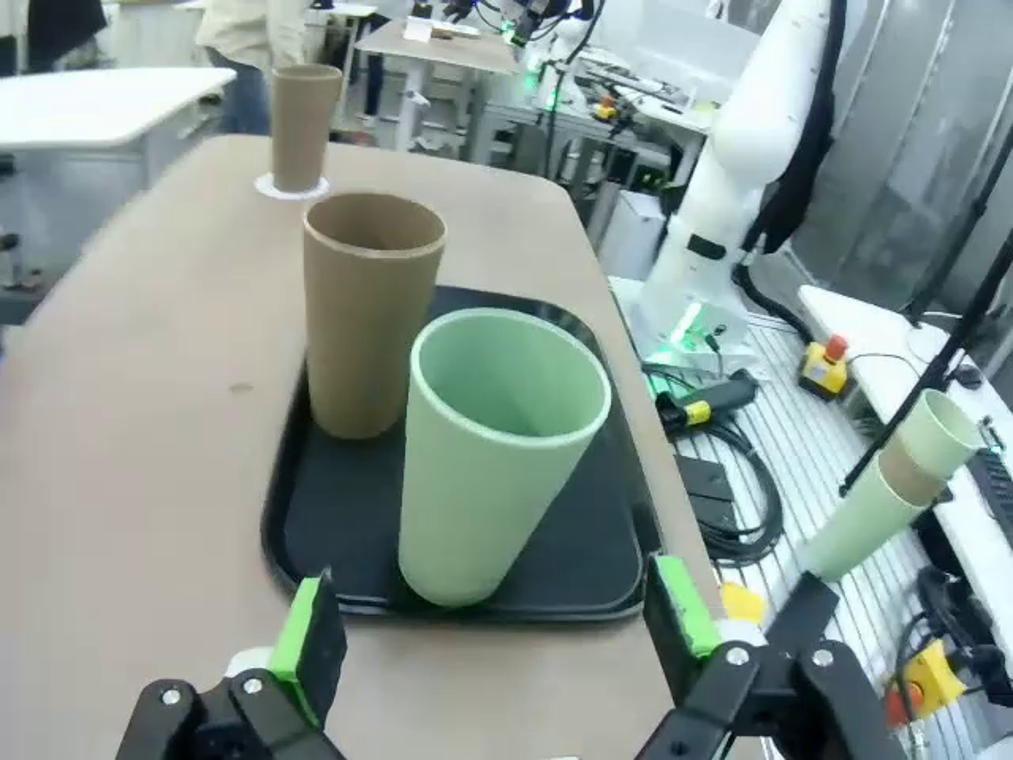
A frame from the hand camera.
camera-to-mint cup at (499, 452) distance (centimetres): 20.9
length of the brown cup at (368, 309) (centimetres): 16.5
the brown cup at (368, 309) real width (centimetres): 7.2
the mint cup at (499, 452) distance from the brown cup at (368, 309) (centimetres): 13.7
